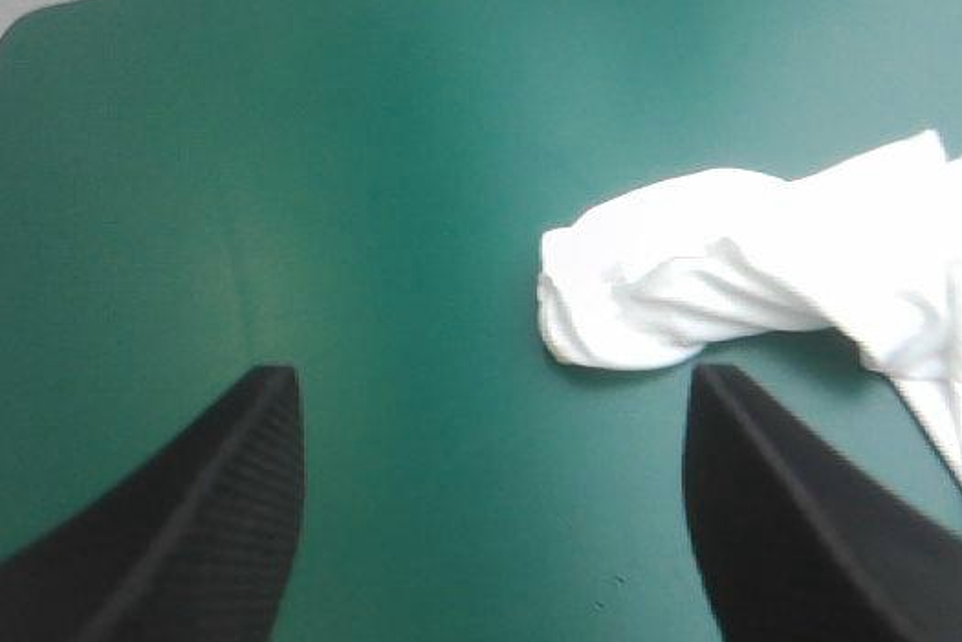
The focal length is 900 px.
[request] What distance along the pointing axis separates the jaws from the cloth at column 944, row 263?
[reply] approximately 0.29 m
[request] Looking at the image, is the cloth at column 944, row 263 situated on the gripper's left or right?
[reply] right
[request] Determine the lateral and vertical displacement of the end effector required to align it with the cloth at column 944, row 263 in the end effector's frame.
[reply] right by 0.21 m; down by 0.11 m
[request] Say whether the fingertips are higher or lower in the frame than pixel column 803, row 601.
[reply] higher
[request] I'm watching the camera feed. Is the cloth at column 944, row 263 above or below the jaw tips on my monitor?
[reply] above
